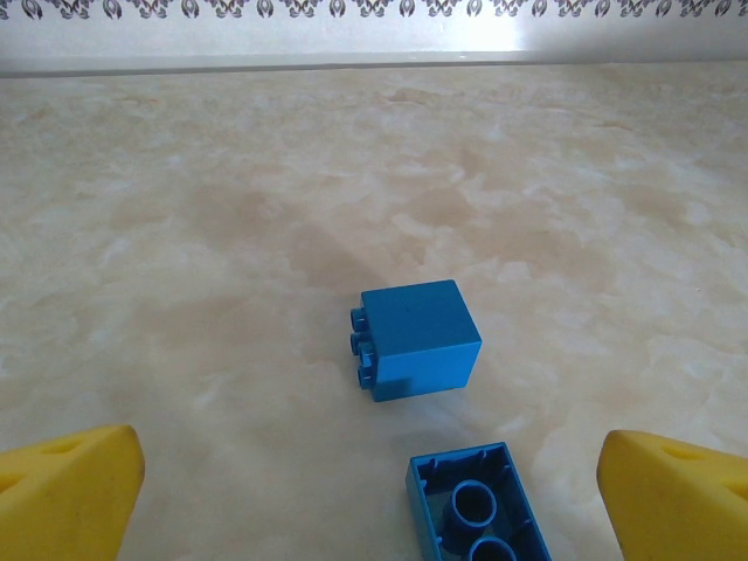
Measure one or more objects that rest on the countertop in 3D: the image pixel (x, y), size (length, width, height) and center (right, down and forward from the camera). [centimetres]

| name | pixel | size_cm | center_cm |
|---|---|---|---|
| blue toy brick | [423, 338] | [4.2, 3.2, 3.2] | [1.4, 2.6, 18.1] |

